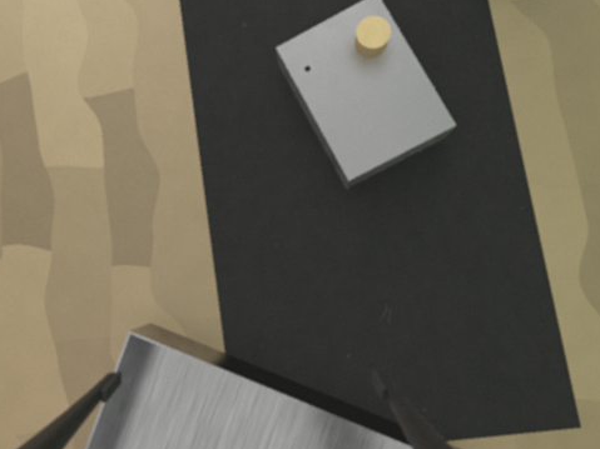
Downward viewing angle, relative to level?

85°.

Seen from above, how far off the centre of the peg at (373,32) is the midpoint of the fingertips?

22.0 centimetres.

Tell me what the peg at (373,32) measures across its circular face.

2.5 centimetres.

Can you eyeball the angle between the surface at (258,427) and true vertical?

90°.

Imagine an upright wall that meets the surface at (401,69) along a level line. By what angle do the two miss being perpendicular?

0°.

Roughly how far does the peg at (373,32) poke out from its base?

1.7 centimetres.

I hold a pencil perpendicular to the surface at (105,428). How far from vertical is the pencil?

90°.

